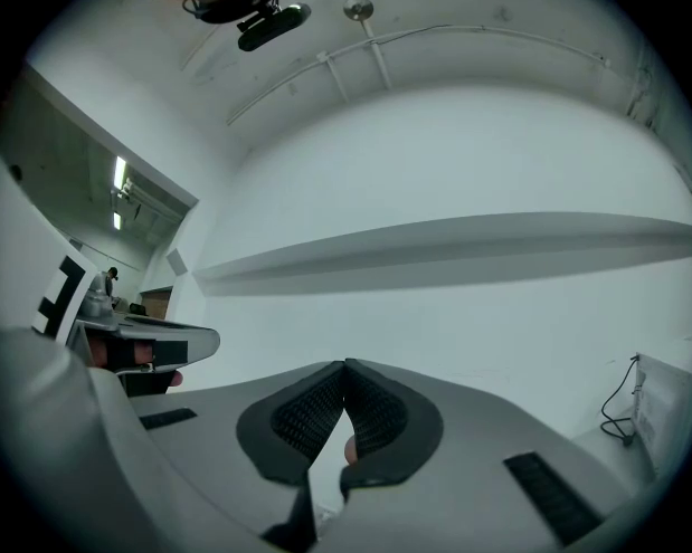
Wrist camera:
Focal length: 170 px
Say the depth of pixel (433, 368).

Pixel (433, 368) has a depth from the camera of 442 millimetres.

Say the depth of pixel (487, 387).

Pixel (487, 387) has a depth from the camera of 356 millimetres.

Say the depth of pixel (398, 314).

Pixel (398, 314) has a depth from the camera of 537 millimetres.

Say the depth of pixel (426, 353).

Pixel (426, 353) has a depth from the camera of 465 millimetres.

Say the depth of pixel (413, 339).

Pixel (413, 339) has a depth from the camera of 494 millimetres.

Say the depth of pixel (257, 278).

Pixel (257, 278) has a depth from the camera of 859 millimetres.

